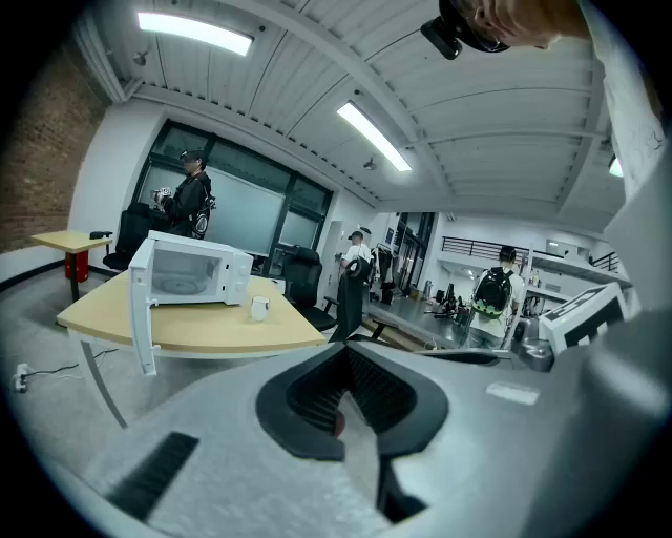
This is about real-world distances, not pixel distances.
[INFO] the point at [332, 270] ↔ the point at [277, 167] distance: 8 ft
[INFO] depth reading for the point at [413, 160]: 7 ft
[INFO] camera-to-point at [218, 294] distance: 2 ft
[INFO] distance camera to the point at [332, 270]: 10 ft
